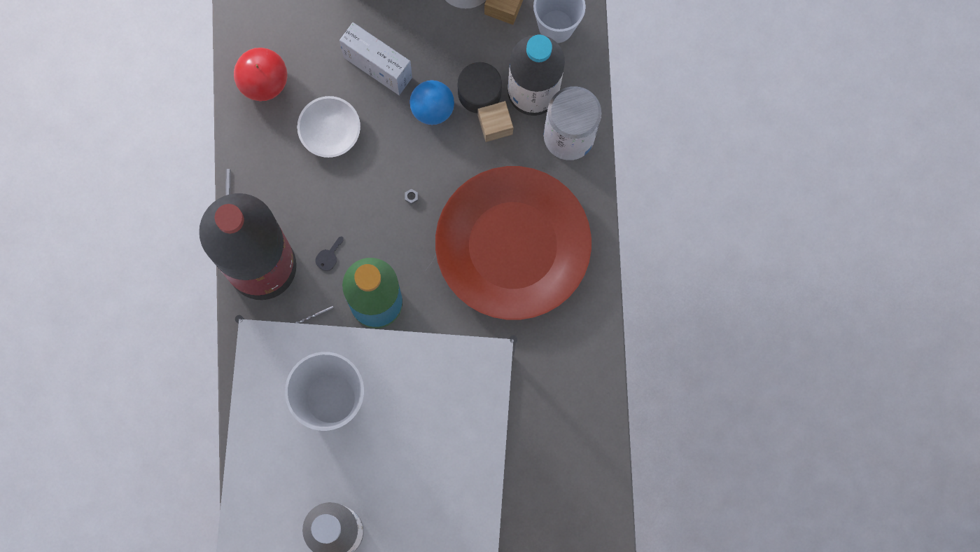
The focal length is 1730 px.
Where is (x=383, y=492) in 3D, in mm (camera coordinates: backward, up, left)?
(-1974, -247, 121)

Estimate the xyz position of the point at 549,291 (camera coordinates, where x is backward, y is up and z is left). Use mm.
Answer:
(-2182, -19, -76)

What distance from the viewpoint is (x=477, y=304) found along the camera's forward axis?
2.170 metres

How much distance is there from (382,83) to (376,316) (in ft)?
1.090

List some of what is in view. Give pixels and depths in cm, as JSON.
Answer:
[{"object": "can", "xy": [572, 122], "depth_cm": 210.6}, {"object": "cup", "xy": [558, 17], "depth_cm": 225.1}]

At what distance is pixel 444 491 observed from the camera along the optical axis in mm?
1975

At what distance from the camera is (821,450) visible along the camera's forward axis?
2.954 meters

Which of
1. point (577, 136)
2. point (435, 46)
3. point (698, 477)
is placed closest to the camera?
point (577, 136)

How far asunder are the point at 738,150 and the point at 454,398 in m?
1.206

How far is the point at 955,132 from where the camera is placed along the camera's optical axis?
304.9 cm

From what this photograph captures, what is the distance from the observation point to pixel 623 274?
3000mm

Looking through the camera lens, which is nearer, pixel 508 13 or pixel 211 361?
pixel 508 13

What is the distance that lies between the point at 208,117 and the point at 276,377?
1143 mm

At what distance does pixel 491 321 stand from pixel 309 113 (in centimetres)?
35.6

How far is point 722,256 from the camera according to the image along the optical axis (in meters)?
3.007

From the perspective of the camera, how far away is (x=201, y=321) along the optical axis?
2977 mm

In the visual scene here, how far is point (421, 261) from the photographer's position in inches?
86.61

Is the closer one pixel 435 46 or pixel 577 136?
pixel 577 136
